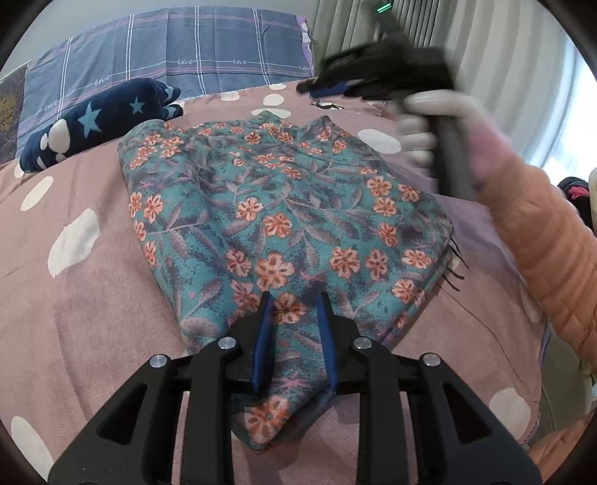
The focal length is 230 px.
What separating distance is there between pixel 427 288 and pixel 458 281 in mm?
59

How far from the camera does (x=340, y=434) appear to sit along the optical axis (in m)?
0.080

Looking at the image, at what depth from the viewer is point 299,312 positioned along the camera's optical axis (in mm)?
113

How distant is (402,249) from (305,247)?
0.232 feet

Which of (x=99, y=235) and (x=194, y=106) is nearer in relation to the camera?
(x=99, y=235)

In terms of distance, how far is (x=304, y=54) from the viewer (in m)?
0.939

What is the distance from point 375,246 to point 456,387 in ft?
0.350

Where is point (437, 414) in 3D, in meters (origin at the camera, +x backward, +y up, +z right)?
(-0.041, -0.048, 0.040)

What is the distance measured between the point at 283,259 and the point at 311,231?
29 mm

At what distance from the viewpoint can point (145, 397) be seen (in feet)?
0.151

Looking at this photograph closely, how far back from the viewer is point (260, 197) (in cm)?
15.7

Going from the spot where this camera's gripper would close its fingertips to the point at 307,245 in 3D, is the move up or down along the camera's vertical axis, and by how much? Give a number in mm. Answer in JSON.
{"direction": "up", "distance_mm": 33}

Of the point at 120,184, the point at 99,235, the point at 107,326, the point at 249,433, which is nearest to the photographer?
the point at 249,433

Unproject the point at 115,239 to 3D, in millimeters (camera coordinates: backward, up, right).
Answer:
(-134, 2, -135)

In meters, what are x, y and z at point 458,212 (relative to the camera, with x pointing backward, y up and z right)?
(-0.239, 0.039, 0.211)

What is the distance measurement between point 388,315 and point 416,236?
77 mm

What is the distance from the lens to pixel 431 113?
0.136 m

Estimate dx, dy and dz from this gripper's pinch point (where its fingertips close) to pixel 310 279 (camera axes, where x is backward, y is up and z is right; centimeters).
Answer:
(0.7, 1.5, 0.9)

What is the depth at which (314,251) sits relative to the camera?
0.134 m

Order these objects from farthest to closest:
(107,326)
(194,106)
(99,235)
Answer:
(194,106) → (99,235) → (107,326)

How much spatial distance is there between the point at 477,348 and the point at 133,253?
256 millimetres

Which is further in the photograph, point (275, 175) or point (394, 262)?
point (275, 175)

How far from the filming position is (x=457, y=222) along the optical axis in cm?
22.6

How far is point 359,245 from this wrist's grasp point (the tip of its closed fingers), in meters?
0.054

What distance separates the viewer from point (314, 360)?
0.095 metres

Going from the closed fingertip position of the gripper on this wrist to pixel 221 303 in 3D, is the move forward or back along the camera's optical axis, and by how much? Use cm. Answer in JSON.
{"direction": "back", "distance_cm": 3.0}

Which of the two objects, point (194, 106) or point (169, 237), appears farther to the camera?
point (194, 106)
